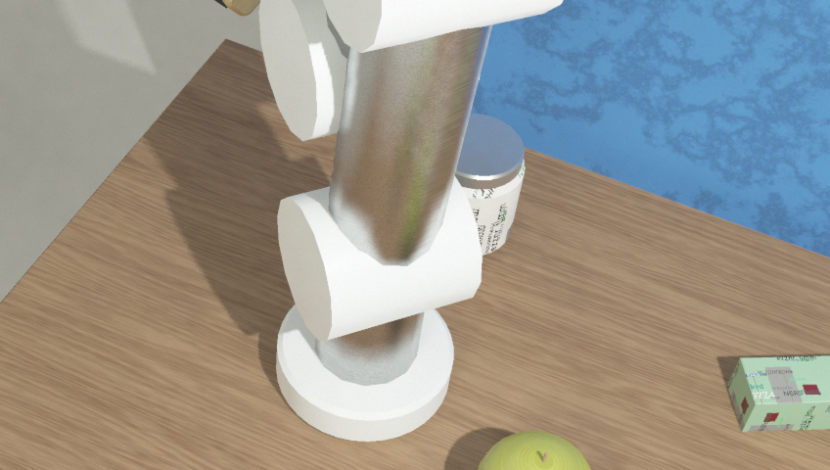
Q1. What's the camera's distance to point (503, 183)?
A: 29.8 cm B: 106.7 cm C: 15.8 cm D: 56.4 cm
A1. B

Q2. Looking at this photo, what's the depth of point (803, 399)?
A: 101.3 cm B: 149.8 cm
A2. A

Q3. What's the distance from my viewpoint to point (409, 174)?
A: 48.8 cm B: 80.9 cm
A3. B

